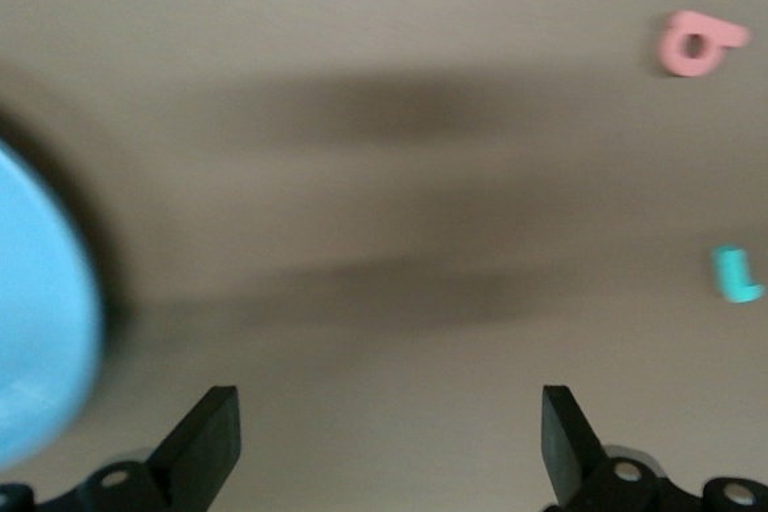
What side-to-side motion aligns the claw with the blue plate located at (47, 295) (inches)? left: 6.2 inches
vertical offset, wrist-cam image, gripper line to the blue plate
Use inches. up: 0.6 inches
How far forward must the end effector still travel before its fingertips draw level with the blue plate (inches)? 2.5 inches
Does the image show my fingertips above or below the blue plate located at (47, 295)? below
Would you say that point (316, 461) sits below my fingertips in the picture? yes
